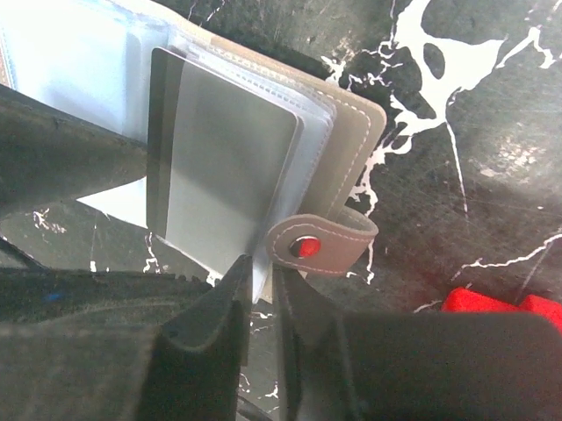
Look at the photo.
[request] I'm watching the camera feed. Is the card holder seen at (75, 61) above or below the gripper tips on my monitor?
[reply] above
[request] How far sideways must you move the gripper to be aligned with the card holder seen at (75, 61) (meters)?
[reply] 0.067 m to the left
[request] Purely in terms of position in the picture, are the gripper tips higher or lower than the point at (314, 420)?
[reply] higher
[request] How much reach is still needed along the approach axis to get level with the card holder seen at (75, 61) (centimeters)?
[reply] 5.1 cm
